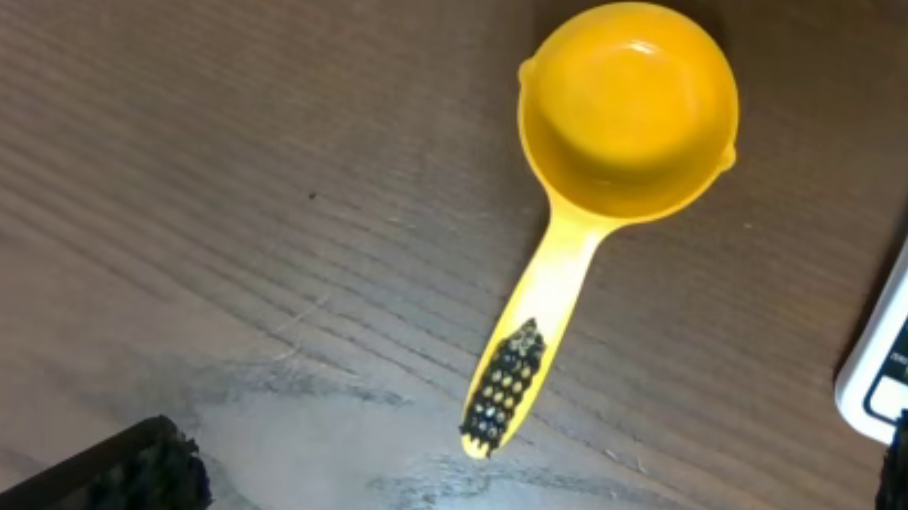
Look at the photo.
Under 300 mm from my fingertips to the bright yellow scoop seen at [630, 109]?
a) No
b) Yes
Answer: b)
